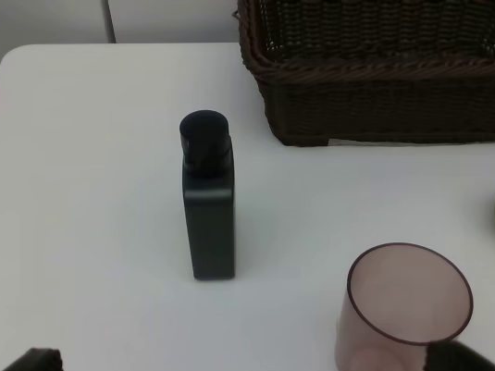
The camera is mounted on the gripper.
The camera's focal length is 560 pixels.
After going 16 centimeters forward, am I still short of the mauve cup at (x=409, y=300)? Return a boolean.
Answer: true
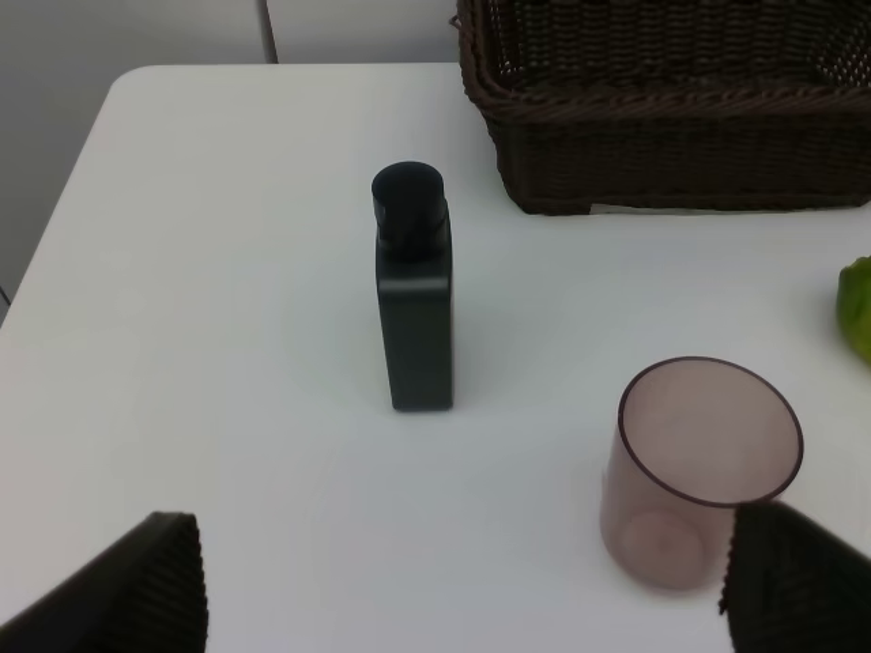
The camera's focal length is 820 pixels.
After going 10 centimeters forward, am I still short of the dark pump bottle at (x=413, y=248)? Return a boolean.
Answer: true
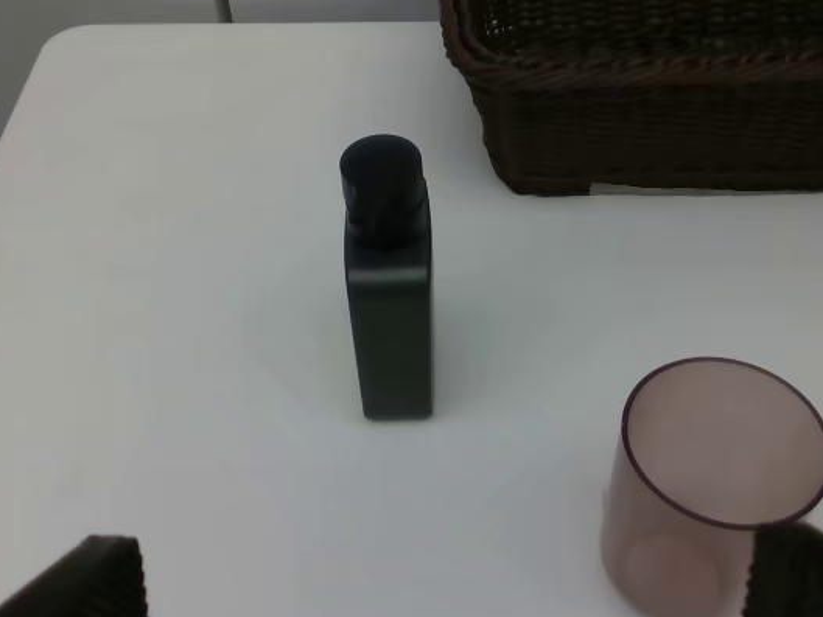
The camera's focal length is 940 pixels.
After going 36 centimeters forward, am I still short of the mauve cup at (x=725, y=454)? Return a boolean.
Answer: false
